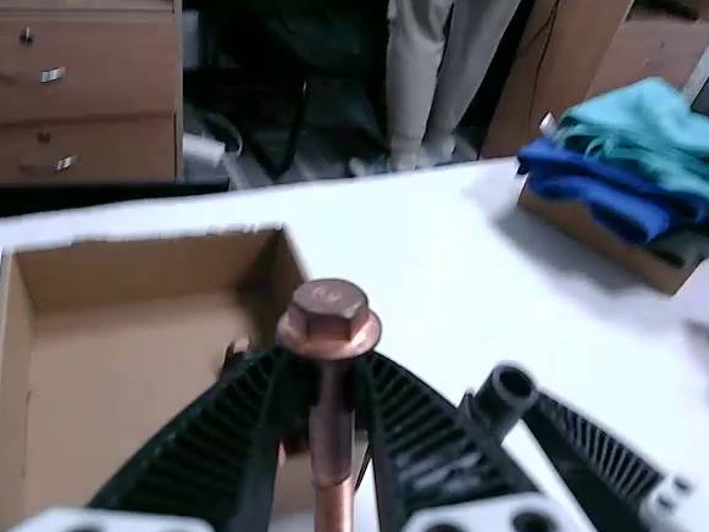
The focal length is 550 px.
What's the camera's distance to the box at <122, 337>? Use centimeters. About 29.5 cm.
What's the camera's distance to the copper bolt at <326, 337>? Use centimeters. About 11.5 cm.
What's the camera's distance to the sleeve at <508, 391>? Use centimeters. About 19.8 cm.
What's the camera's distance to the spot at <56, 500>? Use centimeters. About 23.4 cm.
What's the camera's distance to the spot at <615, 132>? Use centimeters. About 42.5 cm.
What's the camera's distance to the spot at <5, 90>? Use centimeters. About 78.7 cm.
